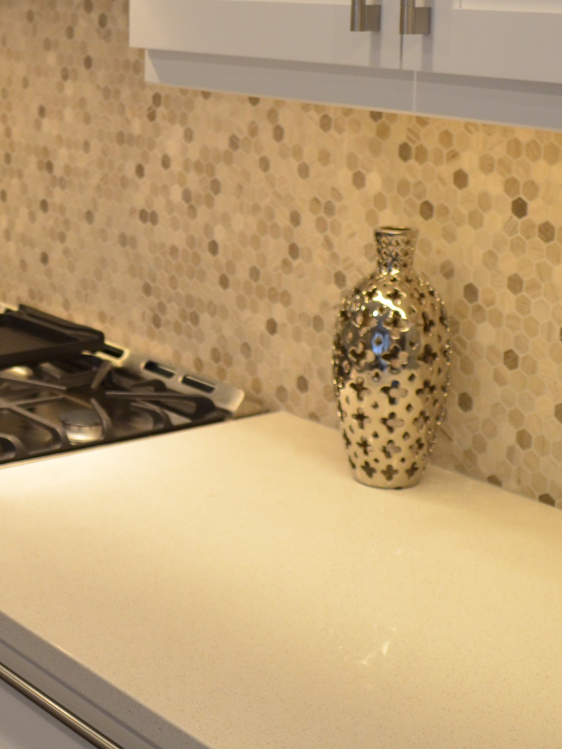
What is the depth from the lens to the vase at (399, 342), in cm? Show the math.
Opposite edges: (392, 227), (392, 487)
True size parallel to the image plane ≈ 30.1 cm
Size in pixels = 487 − 227 = 260 px
Focal length ≈ 1480 px
Distance = focal length × true size / size in pixels = 1480 × 30.1 / 260 = 171.3 cm
